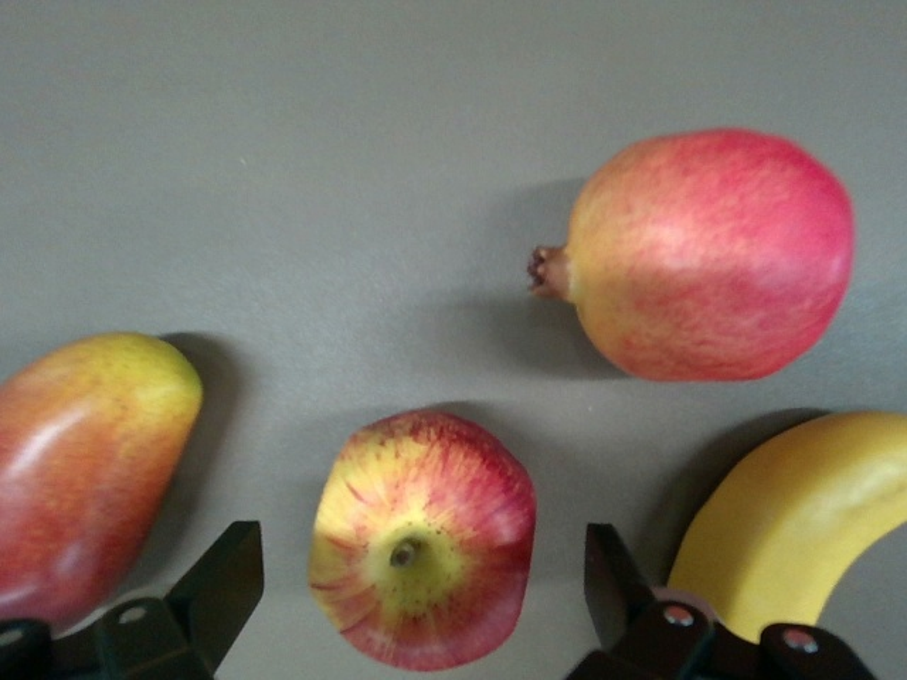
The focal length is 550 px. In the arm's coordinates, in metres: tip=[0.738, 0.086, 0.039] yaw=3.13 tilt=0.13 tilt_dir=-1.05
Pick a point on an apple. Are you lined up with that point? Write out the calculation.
Apple: at (423, 536)
Going straight down, the gripper lands at: (423, 553)
Error right in the picture: about 0.003 m
Error up in the picture: about 0.011 m
Picture right, in the arm's axes = (cos(yaw), sin(yaw)) = (cos(3.13), sin(3.13)) = (-1.000, 0.012)
Picture up, in the arm's axes = (-sin(yaw), cos(yaw)) = (-0.012, -1.000)
Move = error right * picture right + error up * picture up = 0.003 * (-1.000, 0.012) + 0.011 * (-0.012, -1.000) = (-0.003, -0.011) m
New position = tip + move = (0.738, 0.086) + (-0.003, -0.011) = (0.735, 0.075) m
Distance to move = sqrt((-0.003)^2 + (-0.011)^2) = 0.011 m
Lined up (within 0.02 m)? 0.011 < 0.02, so yes
